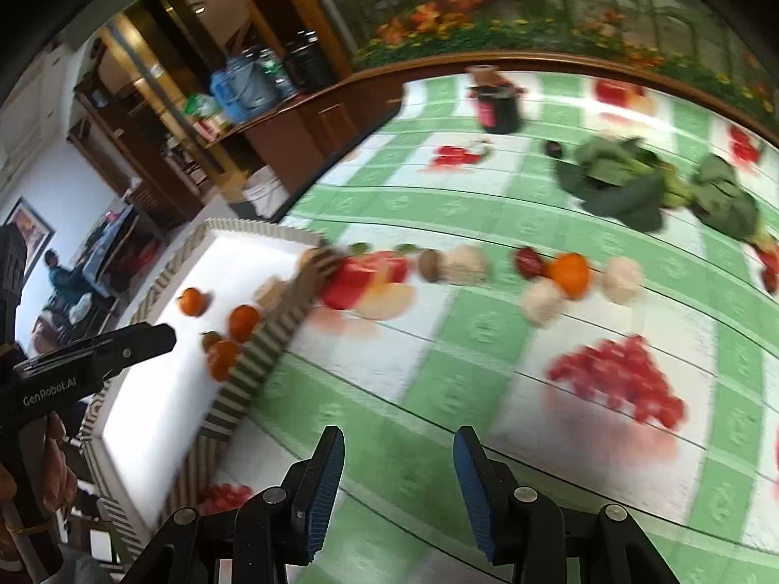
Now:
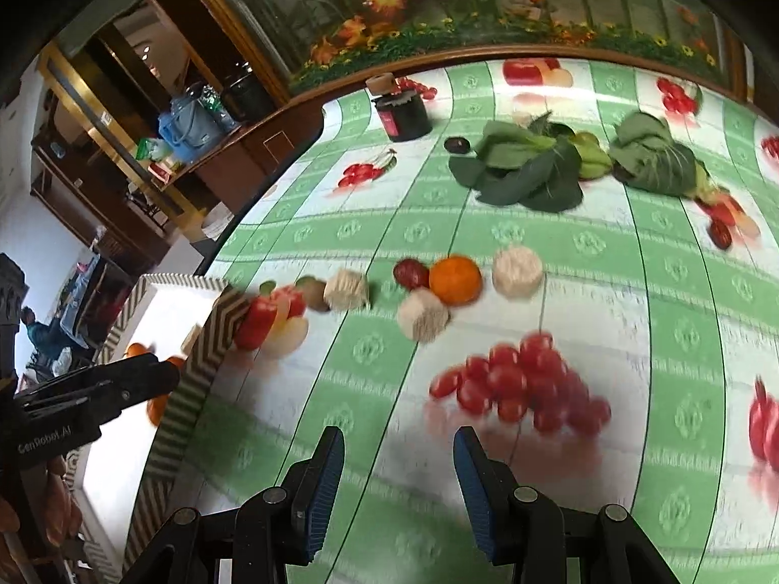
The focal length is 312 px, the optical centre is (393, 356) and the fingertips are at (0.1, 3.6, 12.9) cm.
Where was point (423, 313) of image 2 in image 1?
[548, 301]
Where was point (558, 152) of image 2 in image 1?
[655, 180]
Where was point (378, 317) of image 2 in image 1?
[492, 297]
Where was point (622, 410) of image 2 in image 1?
[694, 412]
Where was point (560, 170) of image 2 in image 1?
[654, 196]
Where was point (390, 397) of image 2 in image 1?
[505, 373]
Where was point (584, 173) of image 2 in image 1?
[665, 201]
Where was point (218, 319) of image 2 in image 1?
[310, 272]
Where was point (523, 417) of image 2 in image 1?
[622, 406]
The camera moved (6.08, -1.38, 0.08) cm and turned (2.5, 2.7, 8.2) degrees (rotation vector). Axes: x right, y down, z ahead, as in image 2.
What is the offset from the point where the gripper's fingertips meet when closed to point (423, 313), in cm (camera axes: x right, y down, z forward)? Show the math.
Match in image 1: (548, 301)
Lens distortion: too large to triangulate
Depth by eye ≈ 16.7 cm
Right of the camera = (x - centre x) · depth / focal length = (423 - 393) · 16.7 / 312 = 1.6 cm
Down from the camera = (y - centre y) · depth / focal length = (313 - 356) · 16.7 / 312 = -2.3 cm
Offset = (right, down, depth) - fingertips = (1.6, -2.3, 16.7) - (0.1, 3.6, 12.9) = (1.5, -5.9, 3.8) cm
Between the fingers? no
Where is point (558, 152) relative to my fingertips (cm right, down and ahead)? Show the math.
Match in image 1: (655, 180)
Lens distortion: too large to triangulate
Depth by eye ≈ 17.5 cm
Right of the camera ≈ 12.5 cm
Down from the camera ≈ -15.6 cm
Offset = (right, down, depth) - fingertips = (12.5, -15.6, 17.5) - (0.1, 3.6, 12.9) = (12.4, -19.2, 4.6) cm
Between the fingers? no
